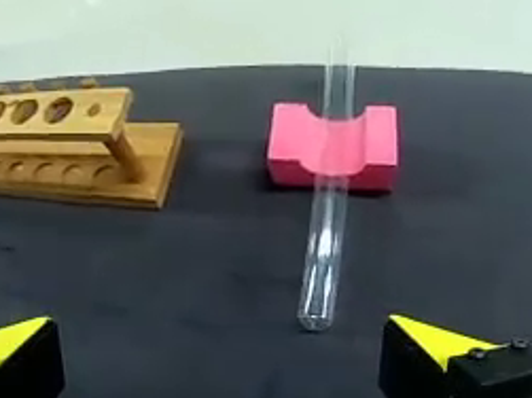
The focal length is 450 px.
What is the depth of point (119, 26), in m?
1.883
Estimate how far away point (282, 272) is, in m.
0.264
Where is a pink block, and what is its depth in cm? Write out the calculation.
Position in the image: (310, 149)
Endpoints: (268, 146), (397, 149)
Span in the image = sqrt((397 - 268)**2 + (149 - 146)**2) = 129 px
Physical span ~ 7.9 cm
Depth = focal length * physical span / span in the image = 450 * 7.9 / 129 = 27.6 cm
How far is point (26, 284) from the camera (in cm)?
29.2
